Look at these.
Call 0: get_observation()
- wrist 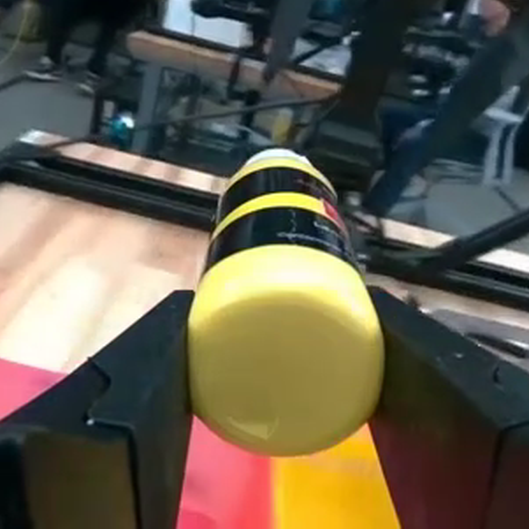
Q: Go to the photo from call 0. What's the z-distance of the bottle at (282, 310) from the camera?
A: About 0.088 meters.
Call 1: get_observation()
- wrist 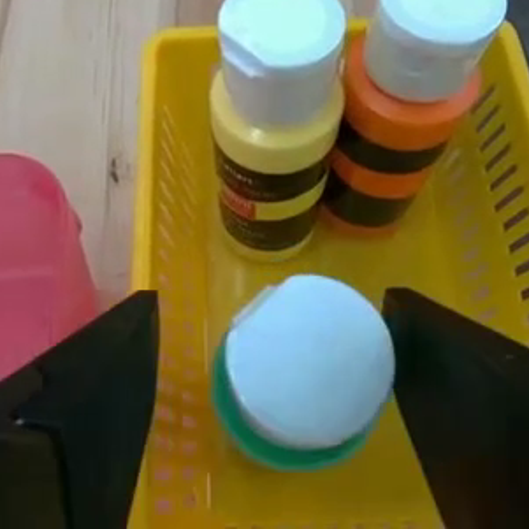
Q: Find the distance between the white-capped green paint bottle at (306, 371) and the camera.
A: About 0.089 meters.
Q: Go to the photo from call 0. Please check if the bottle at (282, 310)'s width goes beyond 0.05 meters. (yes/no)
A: No.
